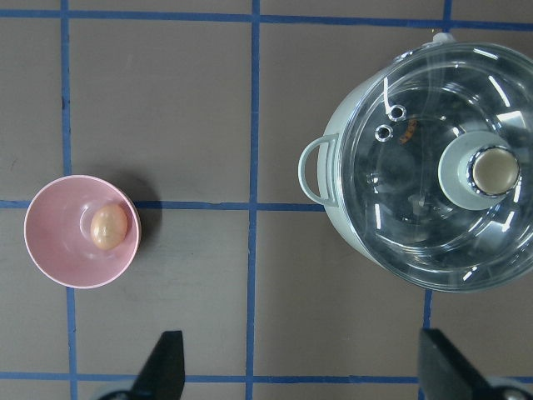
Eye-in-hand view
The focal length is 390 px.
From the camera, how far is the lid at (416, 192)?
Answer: From the lens, the lid at (416, 192) is about 46.0 centimetres away.
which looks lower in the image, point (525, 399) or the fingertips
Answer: In the image, point (525, 399) appears lower than the fingertips.
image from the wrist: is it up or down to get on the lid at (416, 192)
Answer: Aiming the end effector at the lid at (416, 192) requires, in the camera image, a move up.
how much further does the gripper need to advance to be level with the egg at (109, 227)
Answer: The forward offset of the egg at (109, 227) from the gripper's fingertips along the approach axis is 31.1 centimetres.
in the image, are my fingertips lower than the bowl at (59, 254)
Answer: Yep.
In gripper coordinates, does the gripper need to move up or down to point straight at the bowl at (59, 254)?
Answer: To aim directly at the bowl at (59, 254), the end effector must shift, in its own frame, down.
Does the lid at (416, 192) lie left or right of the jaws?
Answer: The lid at (416, 192) lies to the gripper's right.
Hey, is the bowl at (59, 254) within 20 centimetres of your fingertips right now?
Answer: nope
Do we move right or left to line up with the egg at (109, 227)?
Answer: The egg at (109, 227) lies to the gripper's left.
